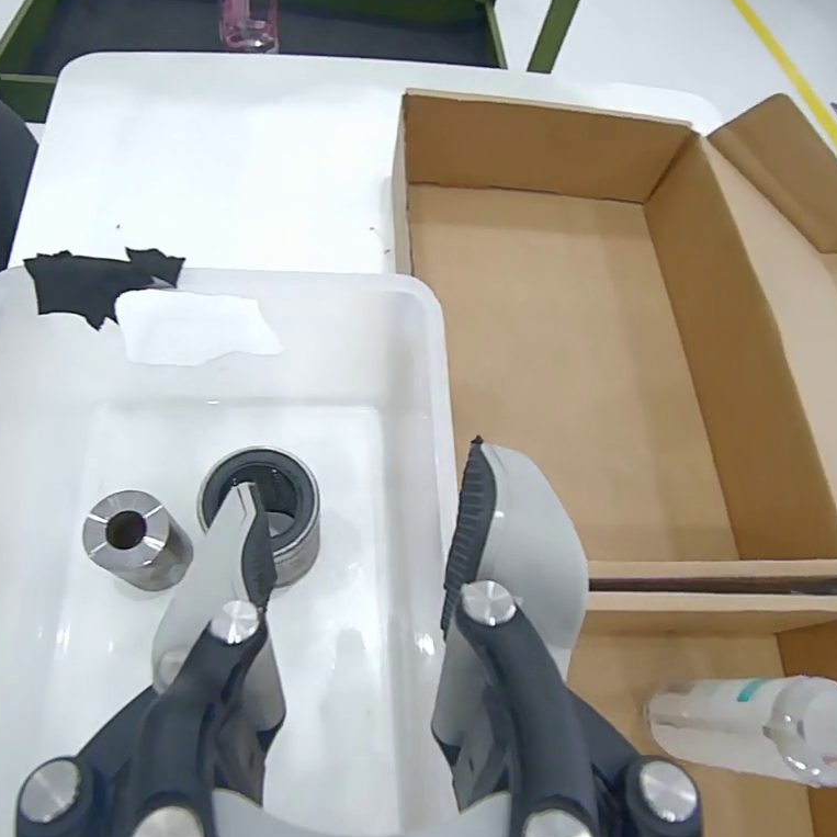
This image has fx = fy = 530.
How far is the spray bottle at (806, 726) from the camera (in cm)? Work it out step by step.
Real size ~ 4.1 cm
Edges: (795, 782), (816, 677)
Size in the image = sqrt((816 - 795)**2 + (782 - 677)**2) = 107 px
Depth = focal length * real size / size in the image = 530 * 4.1 / 107 = 20.3 cm
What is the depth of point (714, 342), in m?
0.342
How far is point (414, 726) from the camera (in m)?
0.256
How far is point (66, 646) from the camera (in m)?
0.261
